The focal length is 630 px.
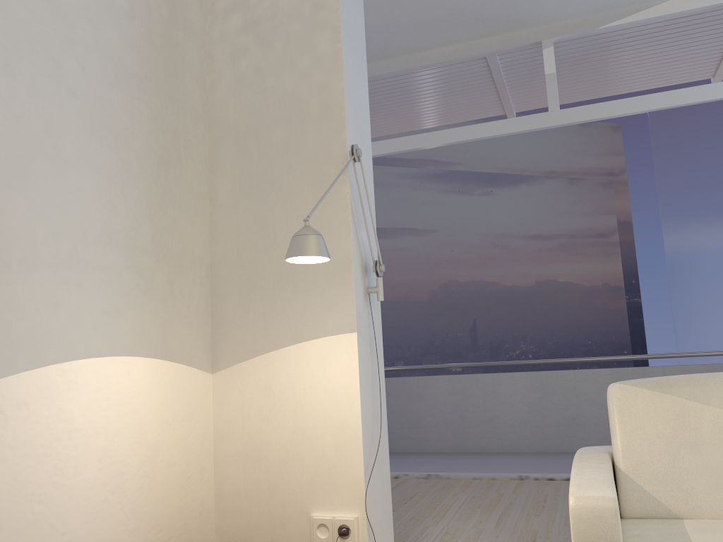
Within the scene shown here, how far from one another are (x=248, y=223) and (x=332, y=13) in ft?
3.38

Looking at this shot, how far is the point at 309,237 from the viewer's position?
204 centimetres

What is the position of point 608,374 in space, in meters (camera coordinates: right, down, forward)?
(2.24, 0.94, 5.69)

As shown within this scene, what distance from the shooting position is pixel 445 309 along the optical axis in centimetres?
996

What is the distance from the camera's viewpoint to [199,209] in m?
2.88

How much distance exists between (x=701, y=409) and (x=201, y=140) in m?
2.37

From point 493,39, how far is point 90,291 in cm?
420

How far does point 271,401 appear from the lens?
2.73 m

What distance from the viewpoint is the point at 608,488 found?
1.82m

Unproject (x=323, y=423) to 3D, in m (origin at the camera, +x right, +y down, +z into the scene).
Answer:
(-0.16, 0.64, 2.64)

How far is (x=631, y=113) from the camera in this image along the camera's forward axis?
484cm

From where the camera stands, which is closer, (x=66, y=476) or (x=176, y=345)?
(x=66, y=476)

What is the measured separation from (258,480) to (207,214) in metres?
1.23

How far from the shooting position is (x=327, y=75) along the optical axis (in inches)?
111

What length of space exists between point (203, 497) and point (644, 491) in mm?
1755

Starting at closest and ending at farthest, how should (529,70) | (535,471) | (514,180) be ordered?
(535,471) < (529,70) < (514,180)

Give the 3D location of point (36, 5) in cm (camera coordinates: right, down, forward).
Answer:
(-108, -88, 209)

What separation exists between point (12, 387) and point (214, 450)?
3.65ft

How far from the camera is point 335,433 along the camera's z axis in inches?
103

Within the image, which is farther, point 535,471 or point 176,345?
point 535,471

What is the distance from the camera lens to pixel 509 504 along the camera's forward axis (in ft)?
13.2

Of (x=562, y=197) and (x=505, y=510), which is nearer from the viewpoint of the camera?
(x=505, y=510)

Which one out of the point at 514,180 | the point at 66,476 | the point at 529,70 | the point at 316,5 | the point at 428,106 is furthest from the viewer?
the point at 514,180
